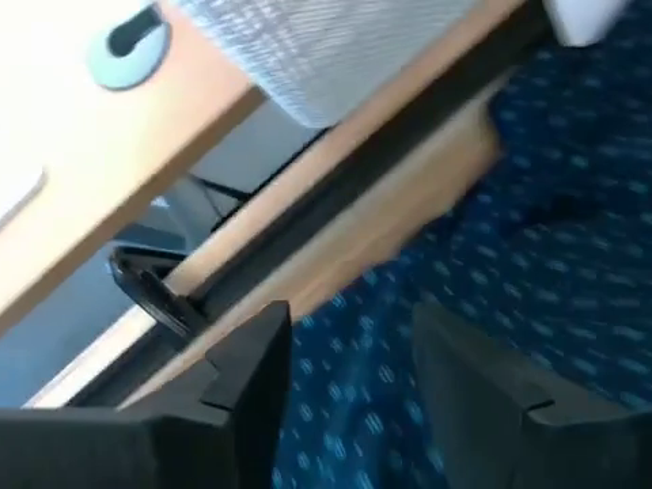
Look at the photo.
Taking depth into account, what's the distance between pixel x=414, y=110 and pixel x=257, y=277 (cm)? 13.3
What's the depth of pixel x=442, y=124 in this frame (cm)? 25.2
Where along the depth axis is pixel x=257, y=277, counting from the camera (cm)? 26.2
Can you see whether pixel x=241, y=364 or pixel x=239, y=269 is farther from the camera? pixel x=239, y=269
